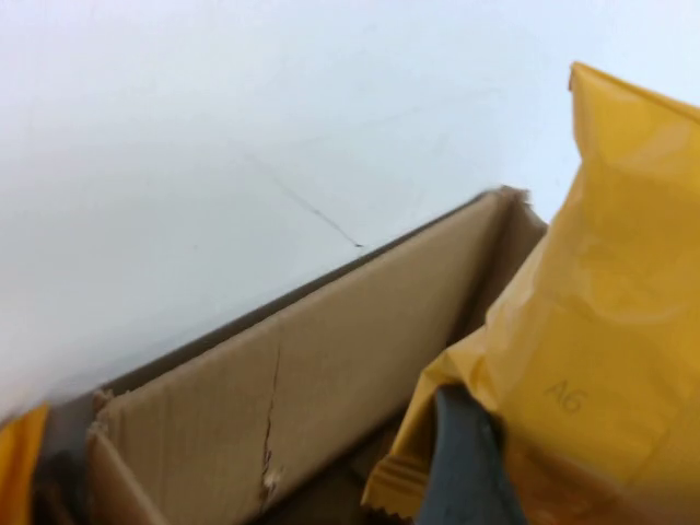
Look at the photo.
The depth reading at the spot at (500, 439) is four inches.
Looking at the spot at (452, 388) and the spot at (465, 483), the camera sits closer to the spot at (465, 483).
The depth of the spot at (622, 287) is four inches.
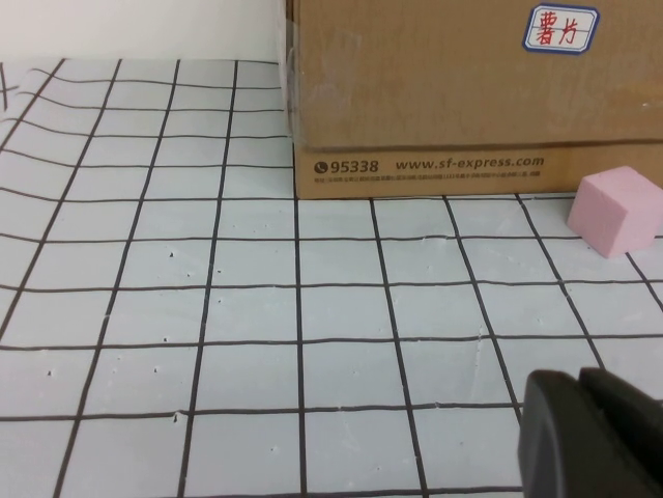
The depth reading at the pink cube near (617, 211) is fourteen inches.
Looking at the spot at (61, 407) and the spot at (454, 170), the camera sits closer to the spot at (61, 407).
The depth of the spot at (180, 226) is fifteen inches.
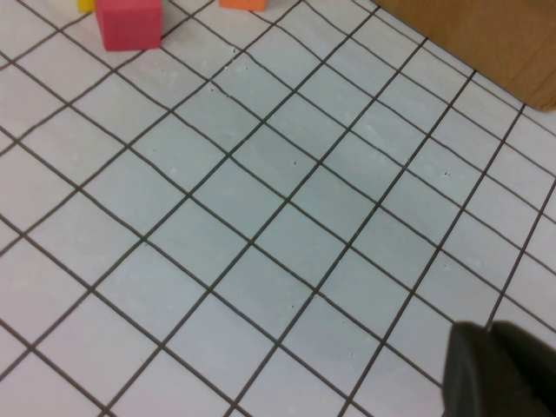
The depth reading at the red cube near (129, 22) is thirteen inches.
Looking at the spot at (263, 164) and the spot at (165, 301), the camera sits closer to the spot at (165, 301).
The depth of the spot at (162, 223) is twelve inches.
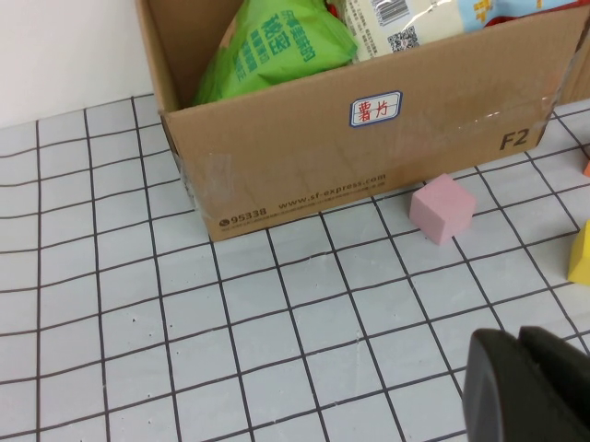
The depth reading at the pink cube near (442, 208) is seventeen inches.
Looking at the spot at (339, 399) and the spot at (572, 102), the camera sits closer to the spot at (339, 399).
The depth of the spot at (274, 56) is fifteen inches.
